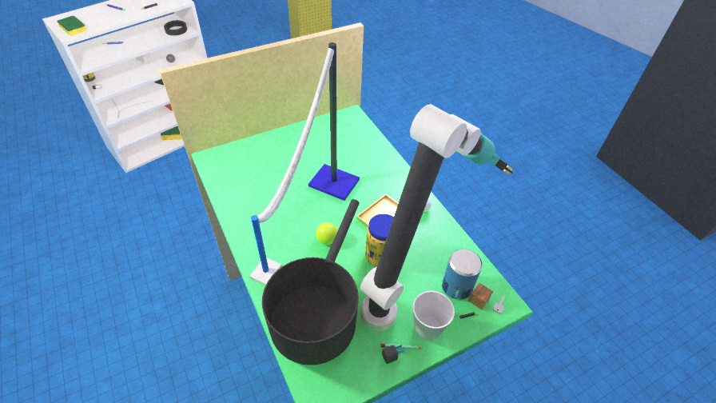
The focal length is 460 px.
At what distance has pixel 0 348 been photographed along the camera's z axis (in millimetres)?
1707

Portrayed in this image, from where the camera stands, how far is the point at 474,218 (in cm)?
219.0

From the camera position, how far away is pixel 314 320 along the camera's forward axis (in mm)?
1044

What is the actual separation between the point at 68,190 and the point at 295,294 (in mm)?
1720

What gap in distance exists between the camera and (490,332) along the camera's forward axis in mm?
1041

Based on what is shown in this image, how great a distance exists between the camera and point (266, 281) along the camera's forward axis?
1095 mm

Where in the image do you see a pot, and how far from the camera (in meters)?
(313,305), 1.069 meters

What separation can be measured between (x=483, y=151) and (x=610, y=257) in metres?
1.399

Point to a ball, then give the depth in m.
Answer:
(326, 233), 1.149 m

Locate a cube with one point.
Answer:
[480,296]

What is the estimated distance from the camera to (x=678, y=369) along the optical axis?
1.729 meters

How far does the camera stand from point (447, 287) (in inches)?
42.56

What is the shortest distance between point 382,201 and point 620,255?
1.381 metres

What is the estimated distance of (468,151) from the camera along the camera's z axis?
0.971 meters

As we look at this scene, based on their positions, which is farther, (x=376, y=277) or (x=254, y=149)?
(x=254, y=149)

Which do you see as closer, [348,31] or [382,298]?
[382,298]

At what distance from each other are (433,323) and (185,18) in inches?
74.04

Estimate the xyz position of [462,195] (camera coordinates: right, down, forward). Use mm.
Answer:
(517, -30, 2287)

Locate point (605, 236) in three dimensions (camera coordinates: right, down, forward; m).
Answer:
(1.148, 0.161, 2.143)

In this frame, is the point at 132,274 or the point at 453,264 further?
the point at 132,274

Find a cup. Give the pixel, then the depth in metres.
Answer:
(431, 314), 1.053 metres
